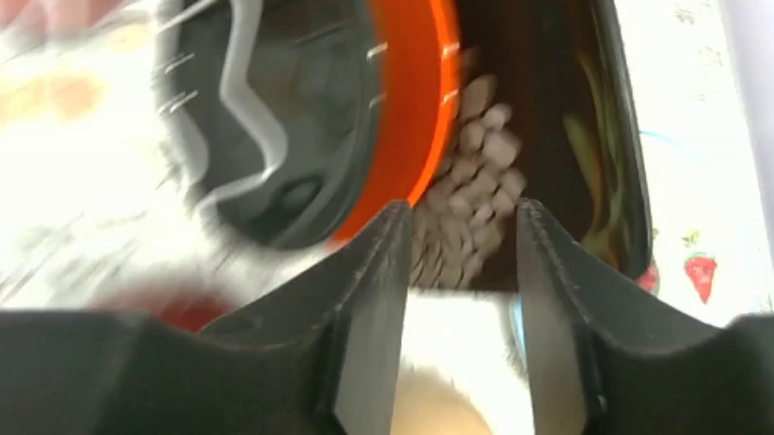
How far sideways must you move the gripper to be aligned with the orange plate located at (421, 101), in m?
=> Left: 0.017 m.
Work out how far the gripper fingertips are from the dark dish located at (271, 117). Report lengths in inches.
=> 5.0 in.
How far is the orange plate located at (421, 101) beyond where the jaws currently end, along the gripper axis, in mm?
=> 74 mm.
